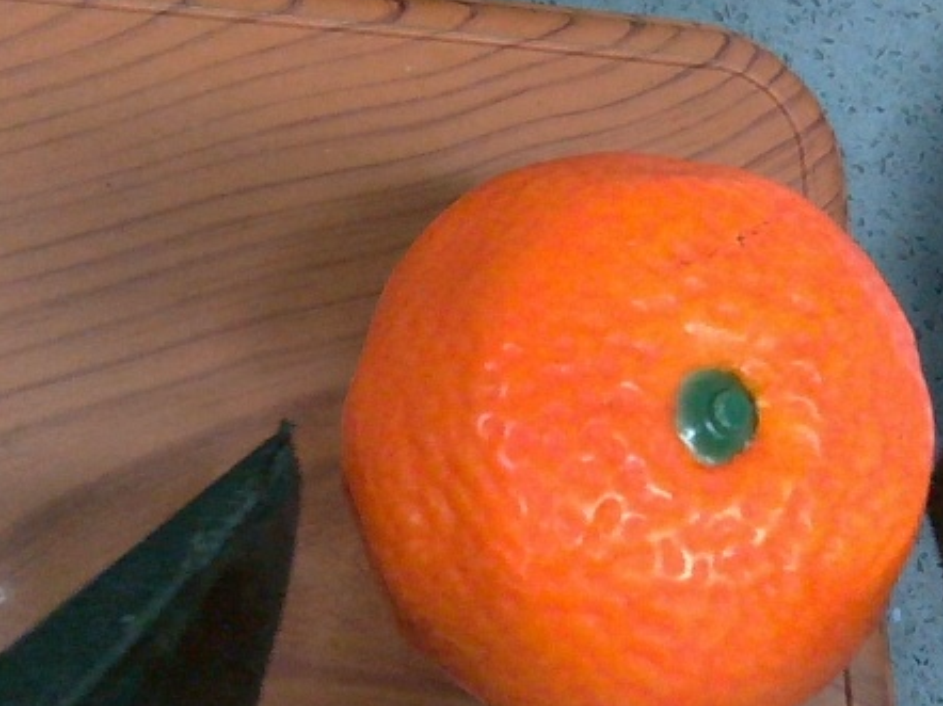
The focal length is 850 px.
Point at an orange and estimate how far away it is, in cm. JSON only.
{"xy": [638, 442], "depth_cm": 7.8}
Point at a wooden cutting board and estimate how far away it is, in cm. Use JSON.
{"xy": [82, 263], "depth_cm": 13.7}
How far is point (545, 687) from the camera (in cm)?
8.1
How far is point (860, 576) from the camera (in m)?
0.083
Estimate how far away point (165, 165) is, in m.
0.143
